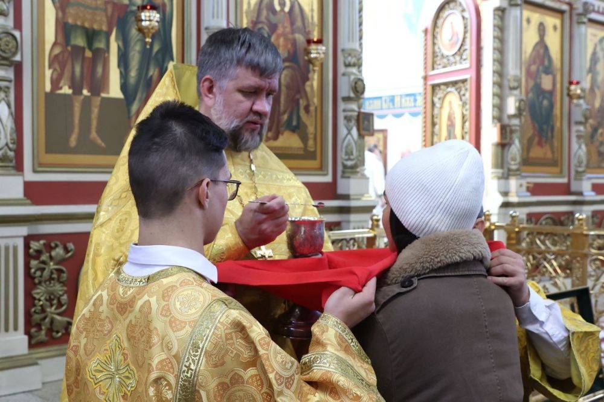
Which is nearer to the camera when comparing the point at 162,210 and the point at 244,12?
the point at 162,210

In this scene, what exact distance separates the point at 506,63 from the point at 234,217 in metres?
7.85

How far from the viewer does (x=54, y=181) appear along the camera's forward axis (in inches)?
198

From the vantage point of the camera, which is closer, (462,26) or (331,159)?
(331,159)

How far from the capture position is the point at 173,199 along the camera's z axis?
1.49 meters

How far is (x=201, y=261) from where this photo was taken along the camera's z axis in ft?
4.97

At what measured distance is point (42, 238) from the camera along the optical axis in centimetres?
501

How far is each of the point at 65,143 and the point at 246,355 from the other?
420 cm

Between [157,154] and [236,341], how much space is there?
0.47m

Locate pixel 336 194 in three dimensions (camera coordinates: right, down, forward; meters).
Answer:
(0.38, -0.07, 7.16)

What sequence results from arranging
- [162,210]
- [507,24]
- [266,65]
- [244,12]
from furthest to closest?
[507,24] > [244,12] > [266,65] > [162,210]

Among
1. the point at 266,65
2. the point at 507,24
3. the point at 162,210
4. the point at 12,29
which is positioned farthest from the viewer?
the point at 507,24

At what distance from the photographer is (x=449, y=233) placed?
156 cm

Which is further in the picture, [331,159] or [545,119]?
[545,119]

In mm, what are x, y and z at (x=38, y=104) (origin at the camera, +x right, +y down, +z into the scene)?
(-2016, -741, 4961)

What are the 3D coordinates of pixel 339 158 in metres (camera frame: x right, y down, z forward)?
(0.42, -0.47, 7.14)

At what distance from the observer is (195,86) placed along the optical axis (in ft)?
8.87

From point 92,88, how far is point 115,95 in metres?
0.20

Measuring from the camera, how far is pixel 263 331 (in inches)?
54.2

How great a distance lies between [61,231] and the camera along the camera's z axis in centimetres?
509

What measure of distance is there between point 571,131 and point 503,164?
1.94 metres

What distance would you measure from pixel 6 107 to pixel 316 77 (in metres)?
3.29

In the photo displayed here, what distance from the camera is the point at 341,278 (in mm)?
1631
